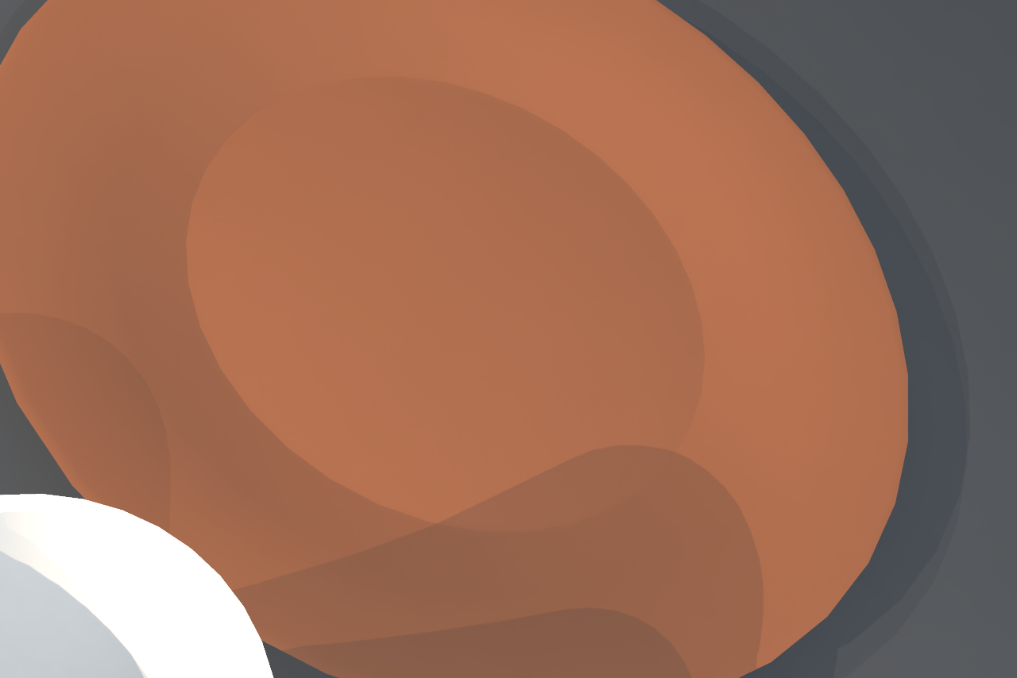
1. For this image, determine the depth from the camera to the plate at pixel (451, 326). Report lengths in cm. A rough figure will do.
41 centimeters
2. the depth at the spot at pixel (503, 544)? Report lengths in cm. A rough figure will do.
38 centimeters
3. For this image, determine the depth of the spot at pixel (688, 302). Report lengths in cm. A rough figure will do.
45 centimeters
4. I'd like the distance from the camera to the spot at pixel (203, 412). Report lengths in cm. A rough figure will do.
36 centimeters
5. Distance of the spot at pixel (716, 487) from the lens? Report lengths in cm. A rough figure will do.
41 centimeters
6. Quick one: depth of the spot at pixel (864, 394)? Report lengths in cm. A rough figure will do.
43 centimeters
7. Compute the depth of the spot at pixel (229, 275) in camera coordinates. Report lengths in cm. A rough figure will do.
39 centimeters
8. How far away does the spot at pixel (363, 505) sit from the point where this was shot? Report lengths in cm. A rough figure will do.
37 centimeters
